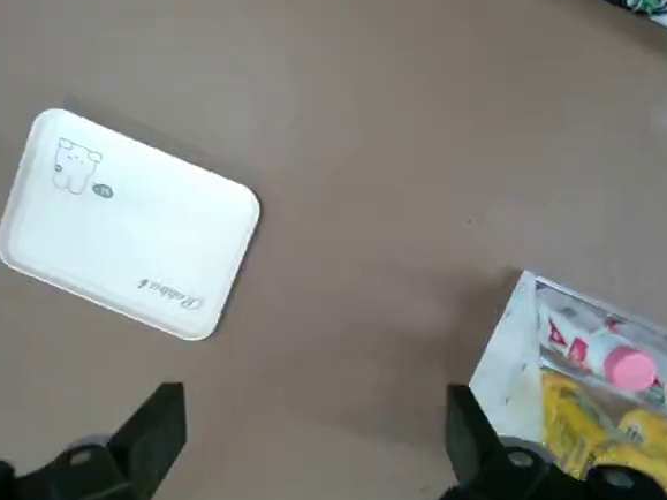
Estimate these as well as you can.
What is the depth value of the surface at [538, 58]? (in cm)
54.8 cm
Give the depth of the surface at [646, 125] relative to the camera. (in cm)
55.5 cm
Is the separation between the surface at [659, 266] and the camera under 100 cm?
yes
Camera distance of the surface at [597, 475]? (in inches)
3.6 in
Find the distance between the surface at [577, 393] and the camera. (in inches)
18.0 in
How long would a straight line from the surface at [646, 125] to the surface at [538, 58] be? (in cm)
16.4 cm
